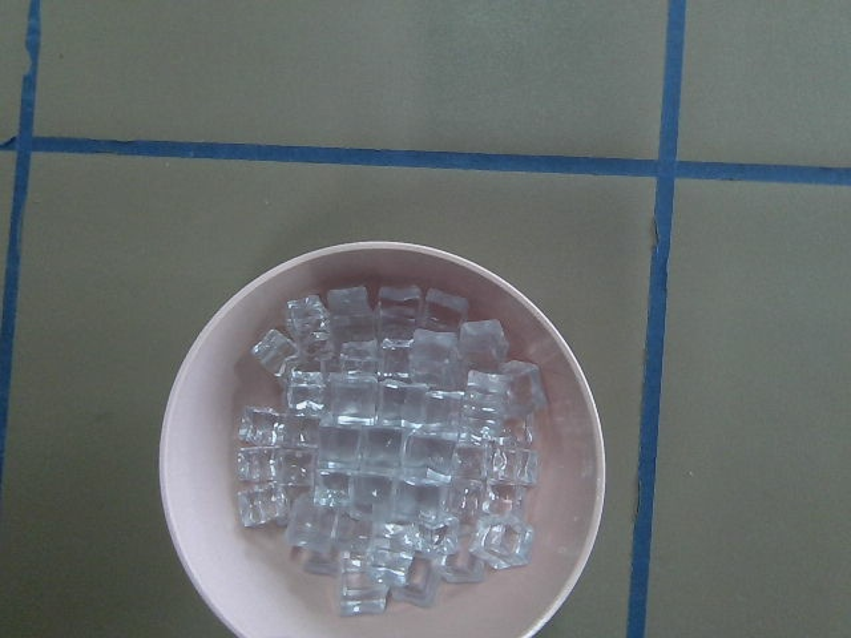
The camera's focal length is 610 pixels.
Operator: Looking at the ice @ 444,311, how wide is it?
Robot: around 2.3 cm
Operator: Say how far the ice @ 444,311 is from the pink bowl @ 261,594.
Robot: around 17.2 cm
